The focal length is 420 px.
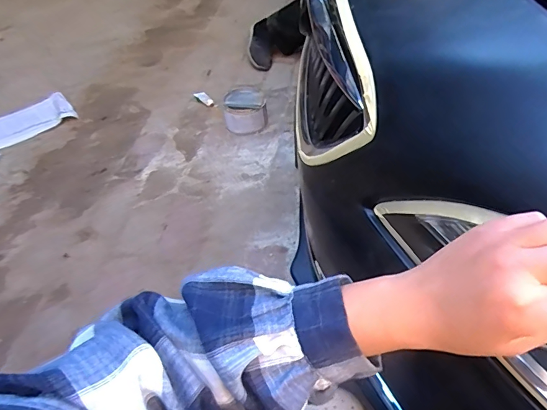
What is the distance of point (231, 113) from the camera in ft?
4.633

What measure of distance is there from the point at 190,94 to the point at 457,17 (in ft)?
4.635

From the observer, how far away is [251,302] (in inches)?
13.29

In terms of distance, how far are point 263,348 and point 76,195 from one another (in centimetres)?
124.0

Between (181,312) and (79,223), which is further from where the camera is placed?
(79,223)

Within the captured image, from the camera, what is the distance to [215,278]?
34.8 centimetres

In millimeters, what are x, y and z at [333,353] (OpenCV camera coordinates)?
(43, 107, 305)

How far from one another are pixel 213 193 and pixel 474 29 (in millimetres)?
1004

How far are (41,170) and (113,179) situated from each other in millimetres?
263

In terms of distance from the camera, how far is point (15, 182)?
144.5 centimetres

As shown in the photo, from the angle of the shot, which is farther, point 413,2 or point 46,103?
point 46,103

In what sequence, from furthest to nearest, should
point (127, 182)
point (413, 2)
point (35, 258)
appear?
point (127, 182), point (35, 258), point (413, 2)

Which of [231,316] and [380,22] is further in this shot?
[380,22]

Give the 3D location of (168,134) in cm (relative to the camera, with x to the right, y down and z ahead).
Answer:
(-36.8, -25.1, 152.0)

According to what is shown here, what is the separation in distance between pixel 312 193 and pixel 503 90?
13.96 inches

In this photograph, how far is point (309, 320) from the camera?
30.6 centimetres

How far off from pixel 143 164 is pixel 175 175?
12.8 cm

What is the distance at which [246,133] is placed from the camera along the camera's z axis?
1469 mm

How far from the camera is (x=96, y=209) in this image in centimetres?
133.3

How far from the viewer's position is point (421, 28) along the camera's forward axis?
0.410m

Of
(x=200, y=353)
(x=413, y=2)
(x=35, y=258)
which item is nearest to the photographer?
(x=200, y=353)

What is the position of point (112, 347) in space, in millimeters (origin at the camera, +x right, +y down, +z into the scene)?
(-110, 98, 304)

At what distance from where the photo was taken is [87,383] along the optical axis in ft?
0.917
